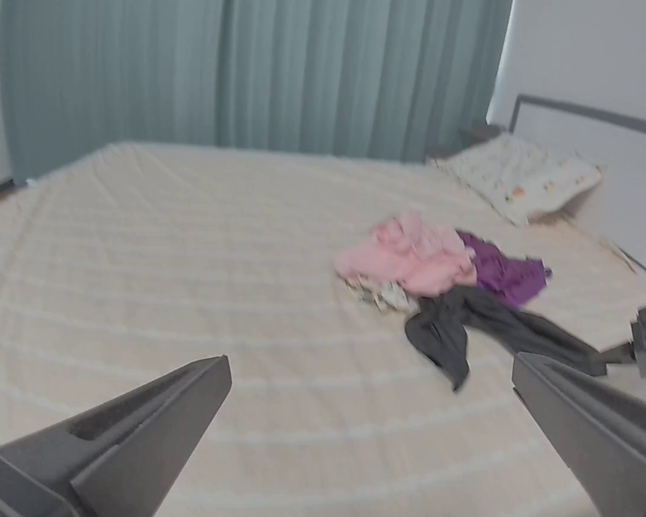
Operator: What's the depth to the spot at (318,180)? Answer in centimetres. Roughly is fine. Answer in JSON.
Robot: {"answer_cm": 112}
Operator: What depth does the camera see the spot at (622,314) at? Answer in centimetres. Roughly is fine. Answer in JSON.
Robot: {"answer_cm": 52}
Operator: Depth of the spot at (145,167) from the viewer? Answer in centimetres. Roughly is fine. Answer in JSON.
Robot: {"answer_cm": 108}
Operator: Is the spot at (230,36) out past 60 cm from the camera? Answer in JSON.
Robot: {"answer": true}
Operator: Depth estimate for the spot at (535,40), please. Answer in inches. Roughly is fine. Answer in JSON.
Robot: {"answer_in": 42}
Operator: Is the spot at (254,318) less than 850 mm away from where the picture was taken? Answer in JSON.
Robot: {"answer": true}
